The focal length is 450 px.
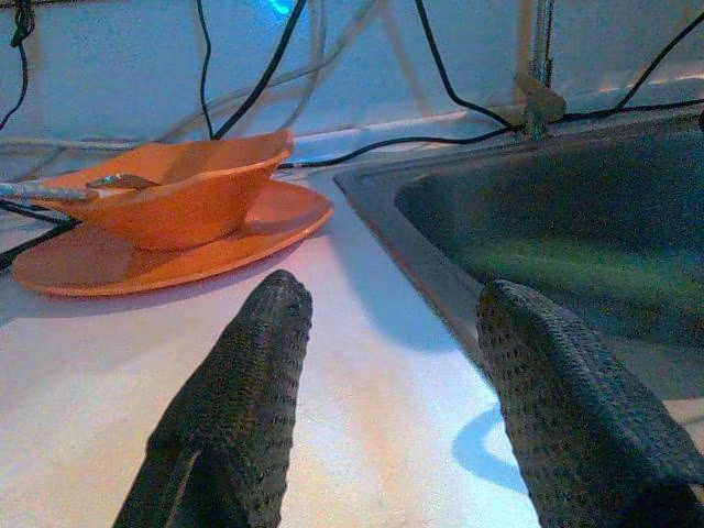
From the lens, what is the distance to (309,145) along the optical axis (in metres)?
0.526

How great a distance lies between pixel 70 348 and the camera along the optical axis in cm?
23.5

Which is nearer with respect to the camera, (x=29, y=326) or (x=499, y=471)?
(x=499, y=471)

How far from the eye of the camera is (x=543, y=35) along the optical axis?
492mm

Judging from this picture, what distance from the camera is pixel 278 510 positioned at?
7.3 cm

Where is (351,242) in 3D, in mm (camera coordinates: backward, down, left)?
(-320, -16, 2)

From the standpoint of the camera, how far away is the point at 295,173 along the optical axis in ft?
1.672

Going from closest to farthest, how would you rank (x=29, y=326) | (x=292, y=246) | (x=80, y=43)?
1. (x=29, y=326)
2. (x=292, y=246)
3. (x=80, y=43)

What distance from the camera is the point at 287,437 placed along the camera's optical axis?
0.254 ft

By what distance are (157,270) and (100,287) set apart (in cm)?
3.6

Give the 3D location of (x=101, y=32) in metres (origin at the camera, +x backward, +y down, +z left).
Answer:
(-0.440, -0.232, 0.252)

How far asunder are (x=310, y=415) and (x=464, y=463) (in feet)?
0.188

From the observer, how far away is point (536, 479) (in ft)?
0.241

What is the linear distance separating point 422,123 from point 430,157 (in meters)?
0.068

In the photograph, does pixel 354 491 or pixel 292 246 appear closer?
pixel 354 491

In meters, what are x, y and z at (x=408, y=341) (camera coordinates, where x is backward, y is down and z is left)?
(-0.201, 0.034, -0.024)

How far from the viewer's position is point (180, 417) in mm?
61

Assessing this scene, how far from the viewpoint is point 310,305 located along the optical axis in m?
0.104

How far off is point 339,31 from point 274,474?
0.507 m

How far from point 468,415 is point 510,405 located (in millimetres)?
78

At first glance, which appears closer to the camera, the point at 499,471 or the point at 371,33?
the point at 499,471

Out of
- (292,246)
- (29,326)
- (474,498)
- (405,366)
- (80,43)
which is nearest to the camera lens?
(474,498)

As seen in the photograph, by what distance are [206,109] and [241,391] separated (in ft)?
1.591
